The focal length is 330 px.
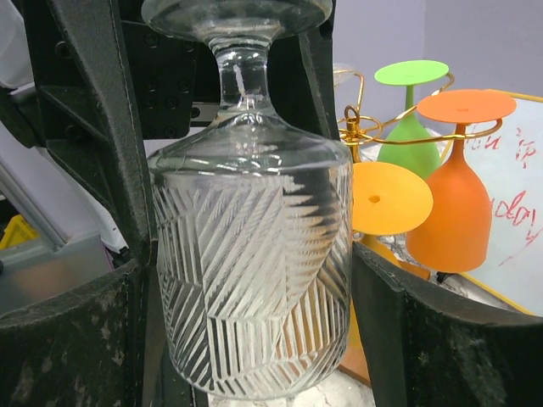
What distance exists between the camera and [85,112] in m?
0.11

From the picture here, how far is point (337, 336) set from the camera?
0.11 metres

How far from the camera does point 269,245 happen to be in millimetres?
93

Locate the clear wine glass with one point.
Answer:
(254, 280)

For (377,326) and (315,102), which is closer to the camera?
(377,326)

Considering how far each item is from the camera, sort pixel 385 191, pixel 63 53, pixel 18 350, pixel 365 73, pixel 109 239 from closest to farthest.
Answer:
pixel 18 350 < pixel 63 53 < pixel 385 191 < pixel 109 239 < pixel 365 73

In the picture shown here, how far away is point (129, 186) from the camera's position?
0.284ft

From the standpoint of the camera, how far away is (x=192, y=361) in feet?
0.34

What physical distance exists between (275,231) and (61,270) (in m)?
0.84

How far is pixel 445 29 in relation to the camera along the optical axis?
76.4cm

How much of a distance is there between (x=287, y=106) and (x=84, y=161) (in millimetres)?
84

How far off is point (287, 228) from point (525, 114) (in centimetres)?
54.3

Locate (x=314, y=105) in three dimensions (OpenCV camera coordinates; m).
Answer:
(0.016, -0.040, 0.131)

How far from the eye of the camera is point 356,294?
0.13 metres

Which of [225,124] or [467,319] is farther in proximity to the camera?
[225,124]

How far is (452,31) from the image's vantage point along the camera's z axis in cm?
74.7

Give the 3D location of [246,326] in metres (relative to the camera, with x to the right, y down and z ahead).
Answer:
(-0.008, 0.035, 0.096)

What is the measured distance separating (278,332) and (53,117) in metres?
0.11
